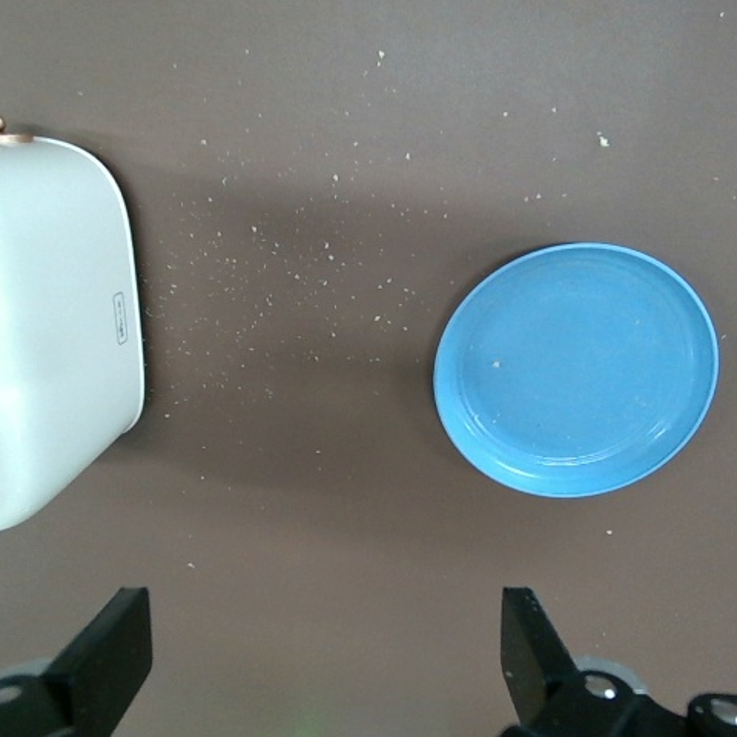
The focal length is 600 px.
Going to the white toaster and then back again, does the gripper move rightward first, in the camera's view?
No.
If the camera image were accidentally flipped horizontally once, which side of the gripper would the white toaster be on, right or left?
Right.
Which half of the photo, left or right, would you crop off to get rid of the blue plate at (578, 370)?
Right.
